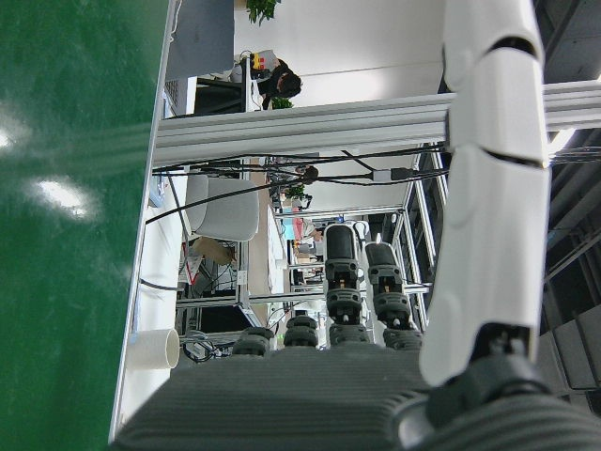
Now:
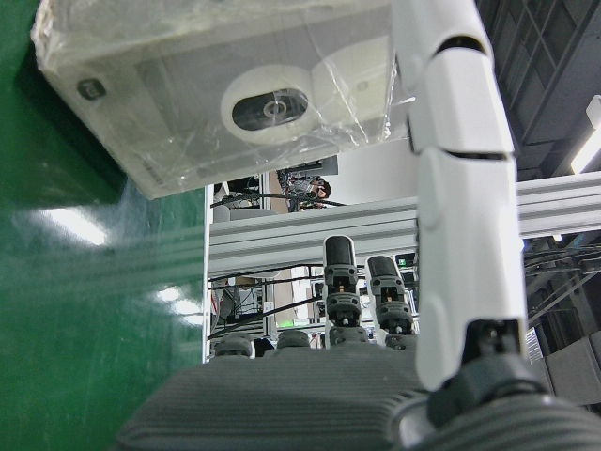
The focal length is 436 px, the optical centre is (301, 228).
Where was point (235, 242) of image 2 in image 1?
[190, 135]
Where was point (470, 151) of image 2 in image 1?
moved
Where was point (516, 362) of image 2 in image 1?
on the gripper
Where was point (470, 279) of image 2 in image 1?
moved
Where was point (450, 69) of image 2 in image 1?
moved
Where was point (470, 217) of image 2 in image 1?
moved
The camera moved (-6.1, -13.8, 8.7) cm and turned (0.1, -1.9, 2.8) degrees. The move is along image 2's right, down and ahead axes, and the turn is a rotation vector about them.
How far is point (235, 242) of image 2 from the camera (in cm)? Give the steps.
Match in image 1: (190, 135)
Lens distortion: small
Without the rotation = (190, 135) rotated by (-0.1, 1.9, -2.8) degrees = (201, 142)
Shift in y = 142 − 242 = -100 px
Pixels from centre = 142 − 228 = -86 px
Depth = (focal length × move down − pixels from centre × move ahead) / shift = (436 × (-13.8) − (-86) × 8.7) / (-100) = (-6016.8 − (-748.2)) / (-100) = -5268.6 / (-100) = 52.7 cm
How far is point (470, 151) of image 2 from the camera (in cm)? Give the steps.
Match in image 1: it moved, so can't triangulate
Estimated depth ≈ 8.7 cm
